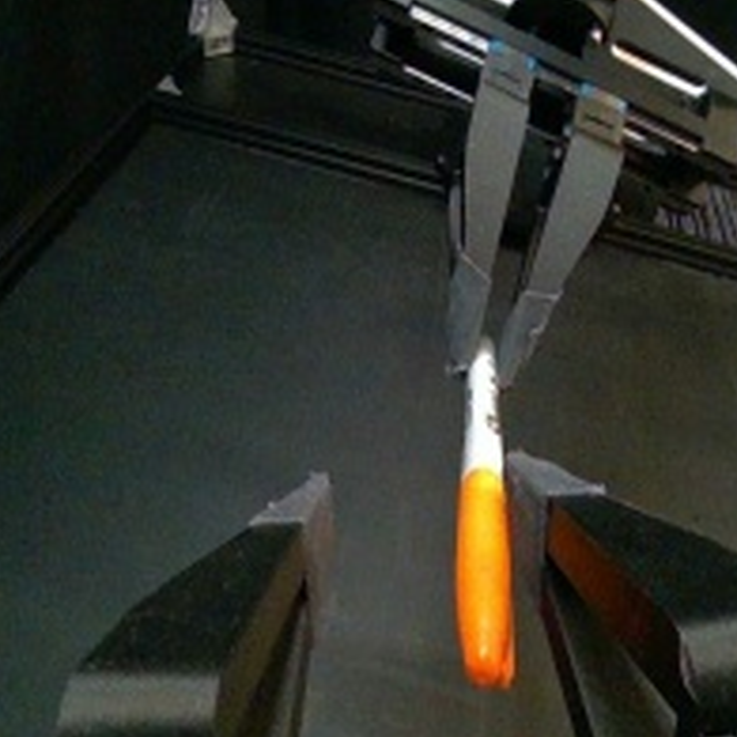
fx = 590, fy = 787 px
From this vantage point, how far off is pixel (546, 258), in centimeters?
20.6 cm
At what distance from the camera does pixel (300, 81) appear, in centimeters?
76.7 cm
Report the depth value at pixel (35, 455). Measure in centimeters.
41.0 cm
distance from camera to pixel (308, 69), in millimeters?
786 mm
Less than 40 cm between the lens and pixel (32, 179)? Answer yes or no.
no
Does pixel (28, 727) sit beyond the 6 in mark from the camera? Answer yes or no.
yes
